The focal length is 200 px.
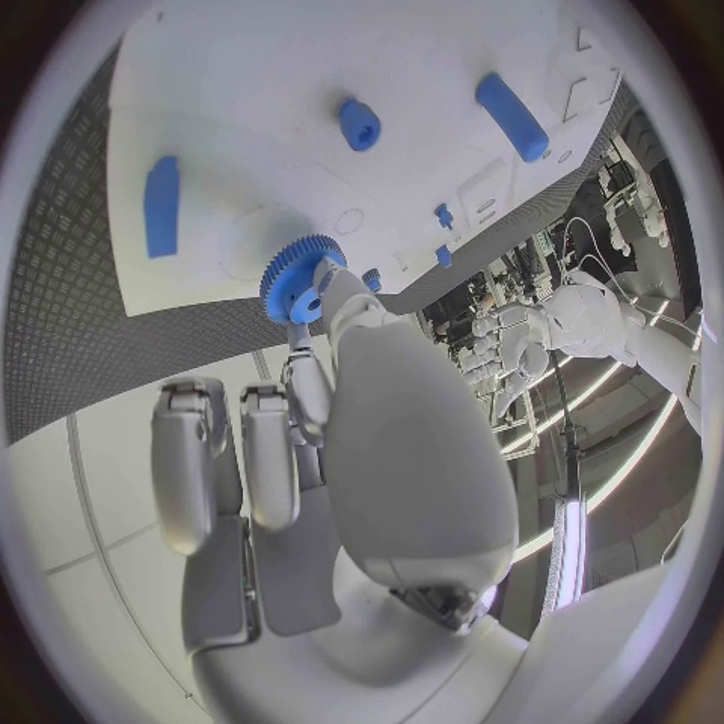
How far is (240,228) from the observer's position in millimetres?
88

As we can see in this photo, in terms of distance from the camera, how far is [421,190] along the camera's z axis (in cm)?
13.0

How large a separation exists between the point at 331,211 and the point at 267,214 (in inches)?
1.58

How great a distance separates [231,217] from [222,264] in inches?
1.18

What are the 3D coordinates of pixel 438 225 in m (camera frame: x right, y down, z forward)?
(0.090, -0.118, 0.191)

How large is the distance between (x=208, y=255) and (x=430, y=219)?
0.188 metres

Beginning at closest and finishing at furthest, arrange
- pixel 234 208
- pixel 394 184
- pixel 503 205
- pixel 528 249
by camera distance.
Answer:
pixel 234 208 < pixel 394 184 < pixel 503 205 < pixel 528 249

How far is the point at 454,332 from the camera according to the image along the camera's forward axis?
5.852 ft

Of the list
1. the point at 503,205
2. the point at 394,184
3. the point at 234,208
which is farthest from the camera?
the point at 503,205

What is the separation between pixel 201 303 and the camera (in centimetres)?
11.9

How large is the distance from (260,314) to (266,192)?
114 mm

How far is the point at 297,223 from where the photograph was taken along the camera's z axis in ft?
0.357

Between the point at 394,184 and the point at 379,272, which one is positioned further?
the point at 379,272

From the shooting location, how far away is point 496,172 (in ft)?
0.435

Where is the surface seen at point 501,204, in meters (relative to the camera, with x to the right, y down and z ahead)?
(0.189, -0.162, 0.192)

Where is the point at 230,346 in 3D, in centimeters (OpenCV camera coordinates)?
(-13.6, -1.4, 20.0)

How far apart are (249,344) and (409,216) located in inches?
7.95

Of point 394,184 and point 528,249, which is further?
point 528,249

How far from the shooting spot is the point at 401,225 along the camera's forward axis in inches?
6.46

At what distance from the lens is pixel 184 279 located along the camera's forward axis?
9.0 centimetres

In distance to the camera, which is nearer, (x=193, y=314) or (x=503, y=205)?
(x=193, y=314)

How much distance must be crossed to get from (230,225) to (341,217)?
0.070m

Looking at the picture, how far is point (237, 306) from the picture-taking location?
0.148m
